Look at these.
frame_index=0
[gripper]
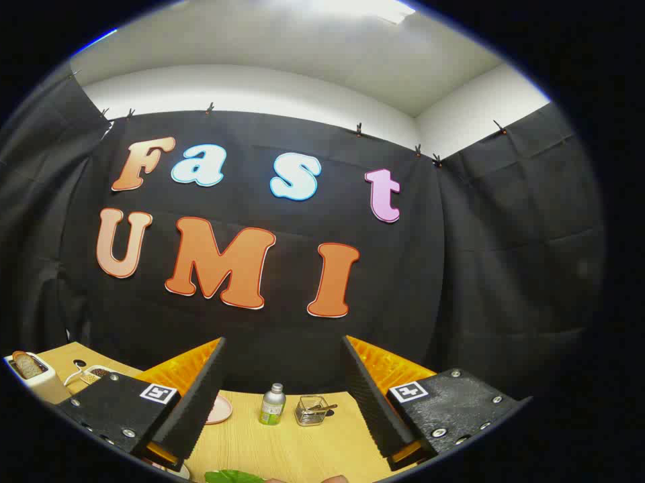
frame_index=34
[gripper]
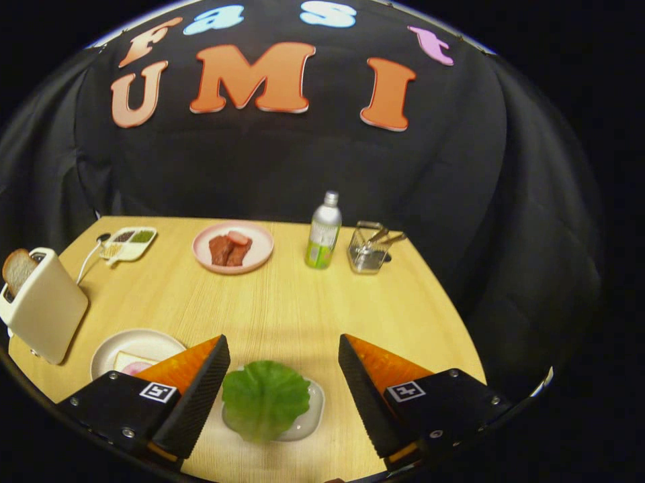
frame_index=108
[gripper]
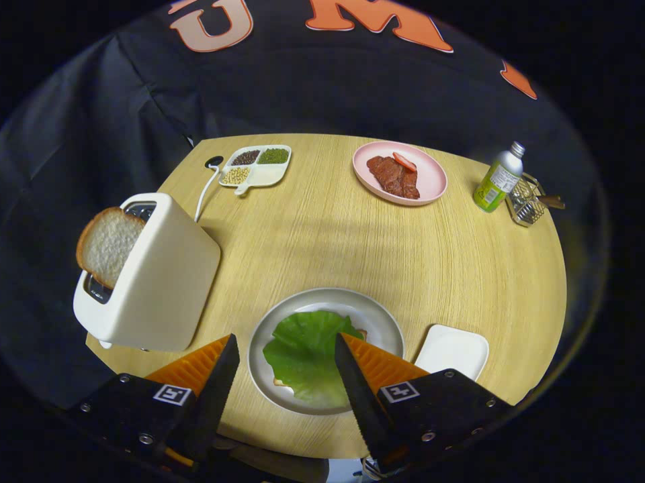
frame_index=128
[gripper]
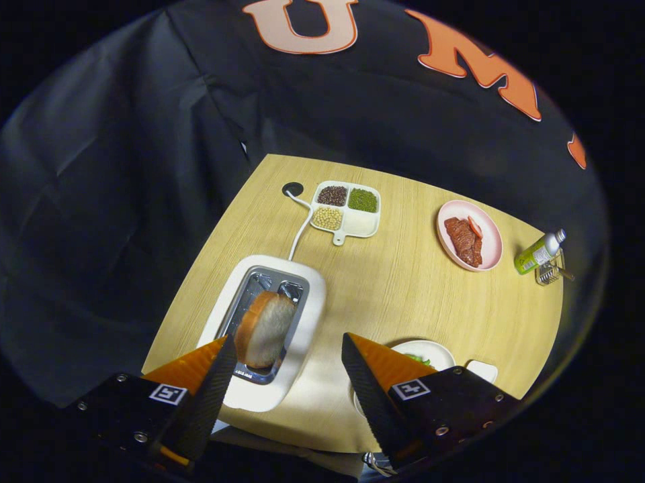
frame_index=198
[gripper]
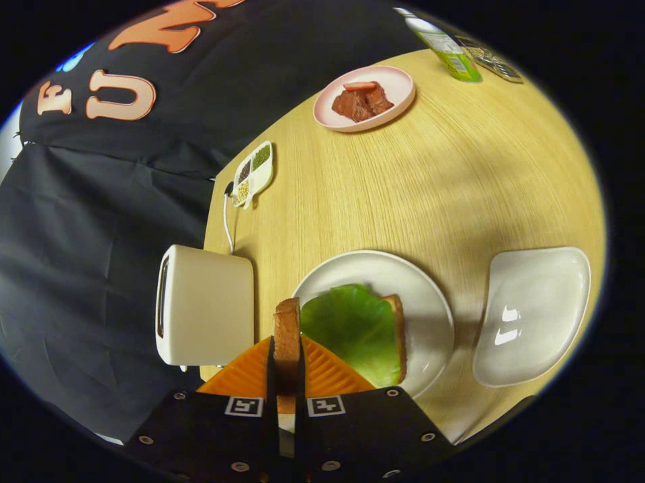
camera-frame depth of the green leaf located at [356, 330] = 20.1 cm
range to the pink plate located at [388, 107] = 25.7 cm
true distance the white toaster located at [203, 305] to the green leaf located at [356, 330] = 22.3 cm
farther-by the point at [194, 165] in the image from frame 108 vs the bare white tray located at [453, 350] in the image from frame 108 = 28.1 cm
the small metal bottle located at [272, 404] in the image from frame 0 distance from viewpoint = 39.2 cm
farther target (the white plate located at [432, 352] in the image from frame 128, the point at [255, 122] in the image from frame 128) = The point at [255, 122] in the image from frame 128
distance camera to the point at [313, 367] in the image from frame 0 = 70.1 cm
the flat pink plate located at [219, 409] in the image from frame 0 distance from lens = 40.9 cm
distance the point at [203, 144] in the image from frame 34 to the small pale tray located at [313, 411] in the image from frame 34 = 80.2 cm
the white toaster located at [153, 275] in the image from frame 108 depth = 19.1 cm
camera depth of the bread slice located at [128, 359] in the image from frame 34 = 18.7 cm
